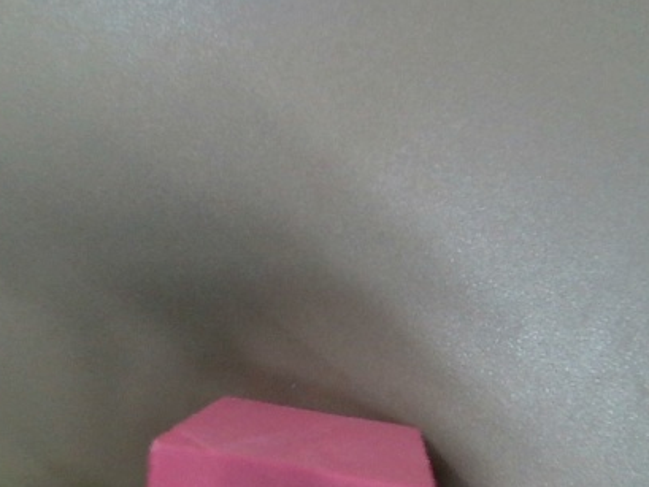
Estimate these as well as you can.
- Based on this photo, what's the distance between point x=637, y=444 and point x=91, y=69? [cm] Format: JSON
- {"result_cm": 19.2}
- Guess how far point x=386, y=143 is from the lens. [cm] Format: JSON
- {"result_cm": 17.8}
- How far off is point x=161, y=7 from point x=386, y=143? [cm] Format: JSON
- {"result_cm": 7.9}
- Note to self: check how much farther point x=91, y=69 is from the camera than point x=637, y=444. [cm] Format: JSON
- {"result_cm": 2.6}
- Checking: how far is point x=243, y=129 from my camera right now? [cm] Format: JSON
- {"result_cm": 18.3}
